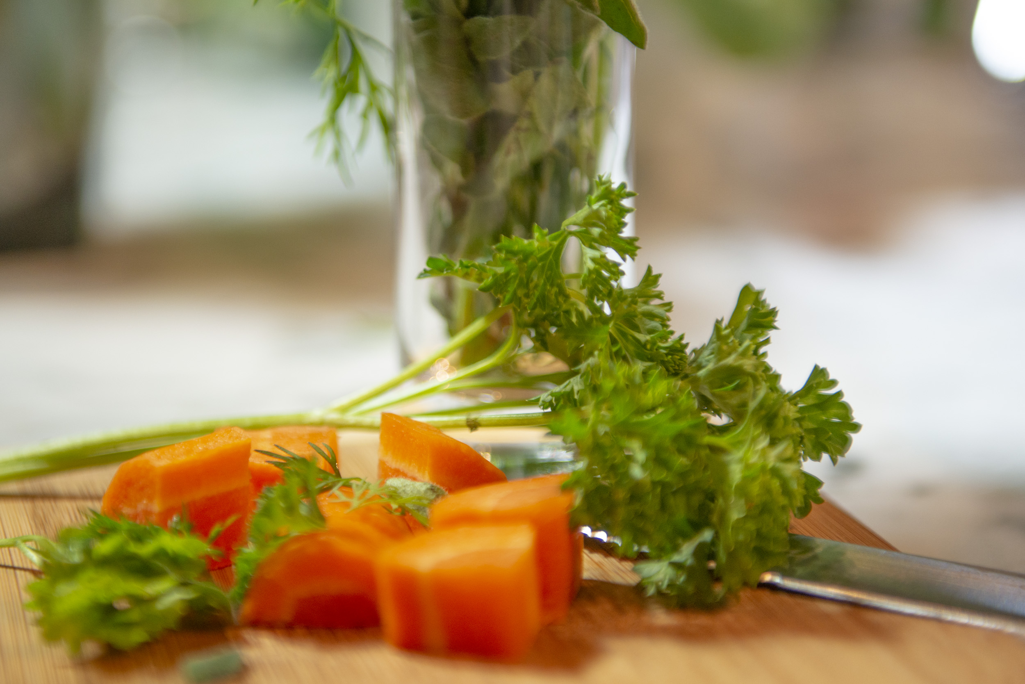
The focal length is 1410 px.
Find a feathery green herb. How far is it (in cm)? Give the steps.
Pixel: (304, 511)
Opposite edges: (235, 558), (427, 482)
Span in the image = √((427 - 235)² + (558 - 482)²) = 206 px
Real span ≈ 2.9 cm
Depth = focal length · real span / span in the image = 1410 · 2.9 / 206 = 19.8 cm
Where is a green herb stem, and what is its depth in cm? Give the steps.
Pixel: (421, 364)
Opposite edges: (331, 411), (507, 308)
Span in the image = √((507 - 331)² + (411 - 308)²) = 204 px
Real span ≈ 3.6 cm
Depth = focal length · real span / span in the image = 1410 · 3.6 / 204 = 24.9 cm
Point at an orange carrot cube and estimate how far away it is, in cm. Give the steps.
Pixel: (462, 592)
Opposite edges: (378, 596), (536, 588)
Span in the image = √((536 - 378)² + (596 - 588)²) = 158 px
Real span ≈ 2.0 cm
Depth = focal length · real span / span in the image = 1410 · 2.0 / 158 = 17.8 cm
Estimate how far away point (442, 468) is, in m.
0.214
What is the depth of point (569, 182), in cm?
25.2
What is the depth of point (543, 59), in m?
0.244
